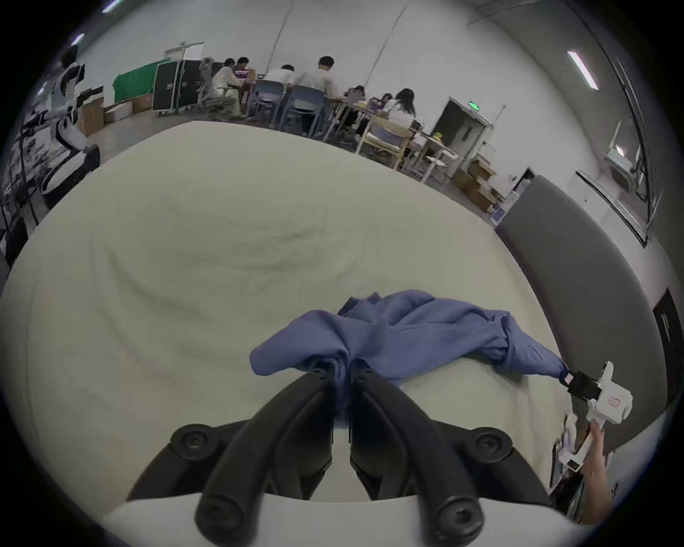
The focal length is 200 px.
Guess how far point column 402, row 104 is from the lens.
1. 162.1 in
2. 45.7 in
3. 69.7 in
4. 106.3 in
3
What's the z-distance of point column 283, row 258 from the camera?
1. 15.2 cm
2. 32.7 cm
2
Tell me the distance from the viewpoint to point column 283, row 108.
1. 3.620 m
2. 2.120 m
2
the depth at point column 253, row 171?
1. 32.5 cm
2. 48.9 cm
2
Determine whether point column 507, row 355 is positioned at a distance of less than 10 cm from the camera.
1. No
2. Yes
1
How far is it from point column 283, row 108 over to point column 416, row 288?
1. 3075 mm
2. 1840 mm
1
